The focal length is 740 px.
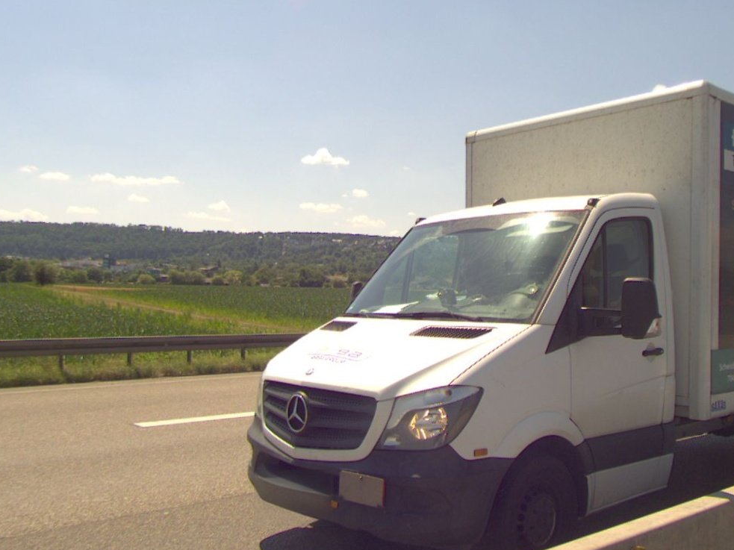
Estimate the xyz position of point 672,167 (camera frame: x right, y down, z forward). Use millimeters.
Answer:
(2251, -760, 5450)

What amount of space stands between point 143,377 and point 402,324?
1031cm

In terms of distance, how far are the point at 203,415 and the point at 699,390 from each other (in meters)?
6.50

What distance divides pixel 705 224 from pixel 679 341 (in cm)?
86

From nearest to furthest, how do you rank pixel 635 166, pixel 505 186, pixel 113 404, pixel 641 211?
1. pixel 641 211
2. pixel 635 166
3. pixel 505 186
4. pixel 113 404

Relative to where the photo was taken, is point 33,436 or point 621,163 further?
point 33,436

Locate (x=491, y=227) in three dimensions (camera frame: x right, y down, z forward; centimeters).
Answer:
(92, -34, 545)

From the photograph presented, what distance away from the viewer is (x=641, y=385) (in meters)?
4.63

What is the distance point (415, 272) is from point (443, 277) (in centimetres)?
42

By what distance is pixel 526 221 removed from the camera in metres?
5.16

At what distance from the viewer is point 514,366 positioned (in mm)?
4008

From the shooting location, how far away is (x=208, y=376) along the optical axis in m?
14.5

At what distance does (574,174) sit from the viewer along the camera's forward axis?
6168 mm

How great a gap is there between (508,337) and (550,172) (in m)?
2.56

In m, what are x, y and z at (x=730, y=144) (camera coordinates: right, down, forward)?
(2.54, -0.87, 5.17)

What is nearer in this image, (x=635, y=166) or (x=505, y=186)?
(x=635, y=166)

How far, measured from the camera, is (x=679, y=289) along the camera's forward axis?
5.06 metres

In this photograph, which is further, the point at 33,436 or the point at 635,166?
the point at 33,436

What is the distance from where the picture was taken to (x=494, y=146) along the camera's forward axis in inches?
264

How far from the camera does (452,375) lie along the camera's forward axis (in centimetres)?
409

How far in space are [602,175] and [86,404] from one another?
797cm

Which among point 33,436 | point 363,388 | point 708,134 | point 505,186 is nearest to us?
point 363,388

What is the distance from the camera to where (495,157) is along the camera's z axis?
685 cm
